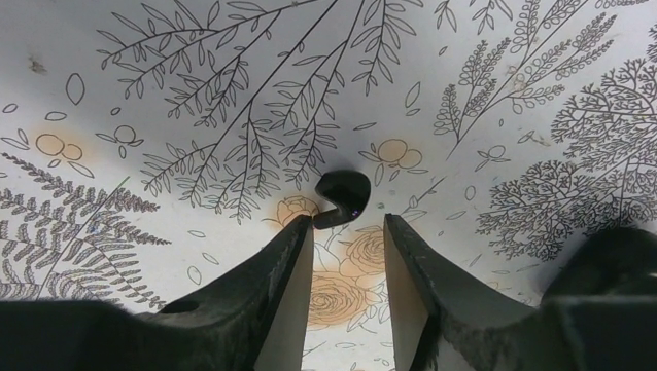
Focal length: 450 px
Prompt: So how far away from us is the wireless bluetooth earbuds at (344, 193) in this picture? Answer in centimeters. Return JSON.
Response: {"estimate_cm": 15.1}

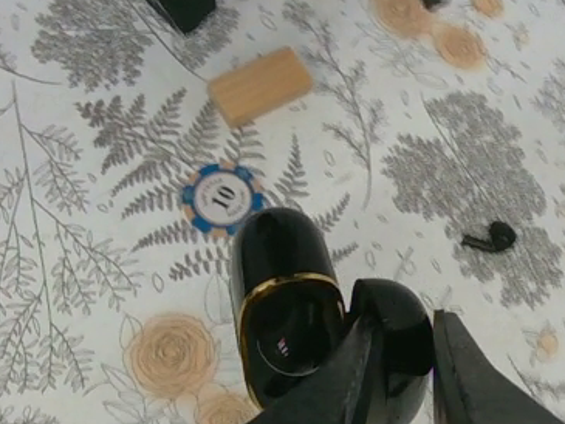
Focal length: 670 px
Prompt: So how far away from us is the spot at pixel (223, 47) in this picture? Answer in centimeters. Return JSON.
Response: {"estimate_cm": 38.5}

